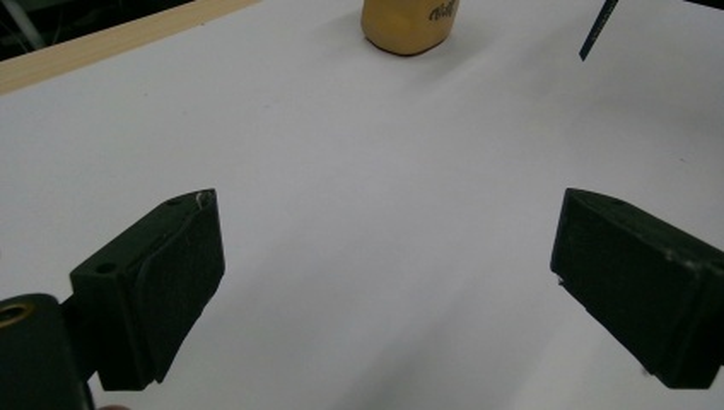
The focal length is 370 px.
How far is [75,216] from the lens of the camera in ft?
0.654

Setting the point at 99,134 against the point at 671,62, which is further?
the point at 671,62

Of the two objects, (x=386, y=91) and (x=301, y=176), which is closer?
(x=301, y=176)

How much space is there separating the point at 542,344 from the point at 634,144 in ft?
0.562

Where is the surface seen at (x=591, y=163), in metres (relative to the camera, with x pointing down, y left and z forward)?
(-0.027, -0.147, 0.237)

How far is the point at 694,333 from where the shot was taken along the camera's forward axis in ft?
0.210

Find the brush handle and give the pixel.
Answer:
(600, 26)

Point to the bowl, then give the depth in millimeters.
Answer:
(410,23), 288 millimeters

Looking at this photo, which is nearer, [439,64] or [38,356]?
[38,356]

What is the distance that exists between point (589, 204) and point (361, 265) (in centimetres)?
11.7

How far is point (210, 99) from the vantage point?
26.9 centimetres

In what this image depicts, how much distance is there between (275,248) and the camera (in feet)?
0.622

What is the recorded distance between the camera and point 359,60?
0.307 metres

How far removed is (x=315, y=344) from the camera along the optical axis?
16.0 centimetres

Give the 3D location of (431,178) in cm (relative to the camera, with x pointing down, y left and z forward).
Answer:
(-1.6, -4.2, 22.4)

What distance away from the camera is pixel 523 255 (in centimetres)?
19.1

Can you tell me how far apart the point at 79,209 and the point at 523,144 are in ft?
0.887

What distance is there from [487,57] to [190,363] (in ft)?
1.015

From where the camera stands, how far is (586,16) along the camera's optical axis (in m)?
0.373
